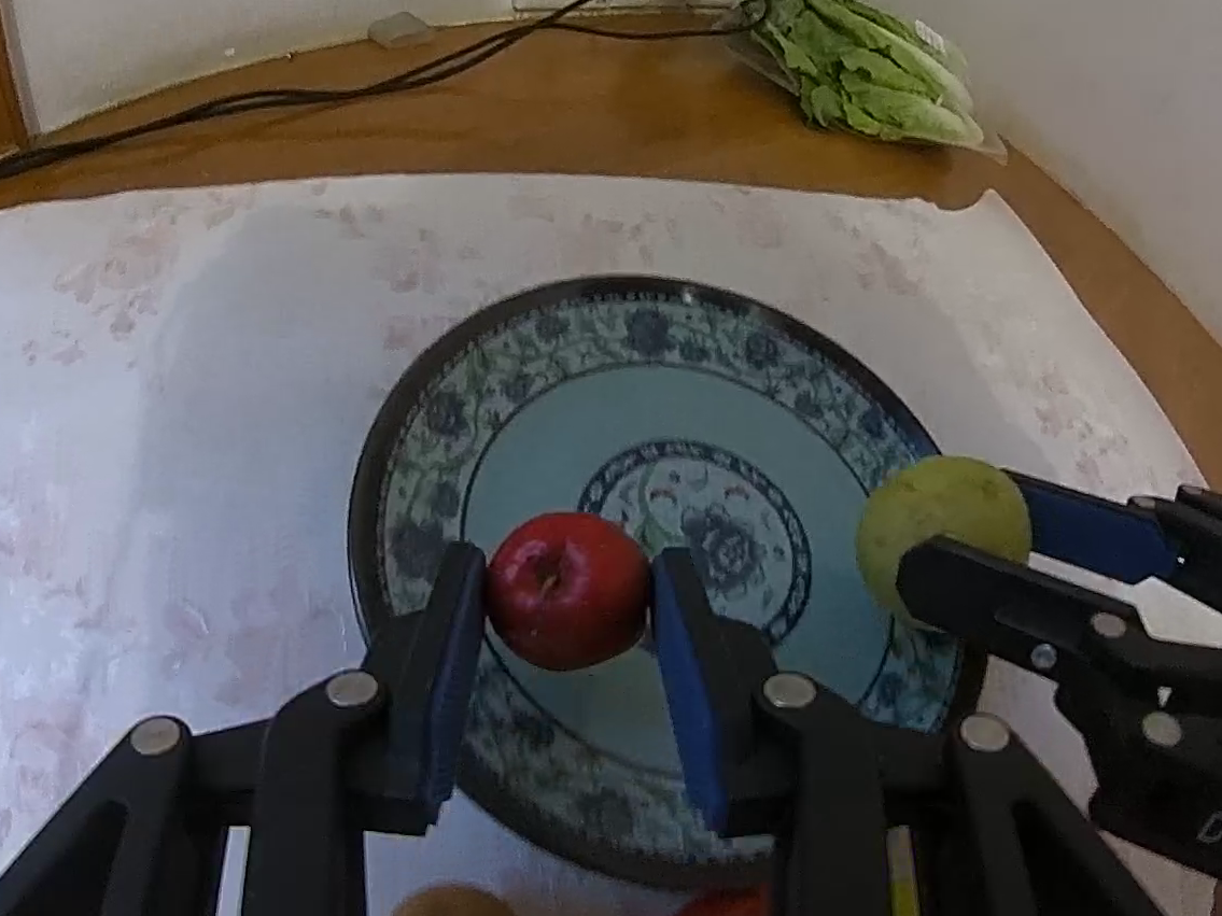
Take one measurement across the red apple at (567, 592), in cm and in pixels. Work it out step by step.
Physical size: about 2.9 cm
Endpoints: (567, 512), (567, 670)
Apparent size = 670 - 512 = 158 px
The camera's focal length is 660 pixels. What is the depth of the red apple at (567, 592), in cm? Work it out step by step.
Distance = focal length * physical size / apparent size = 660 * 2.9 / 158 = 12.1 cm
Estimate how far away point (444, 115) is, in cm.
31.5
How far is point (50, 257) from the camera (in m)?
0.199
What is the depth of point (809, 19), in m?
0.397
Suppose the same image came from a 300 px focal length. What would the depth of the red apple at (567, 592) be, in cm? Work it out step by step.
Distance = focal length * physical size / apparent size = 300 * 2.9 / 158 = 5.5 cm
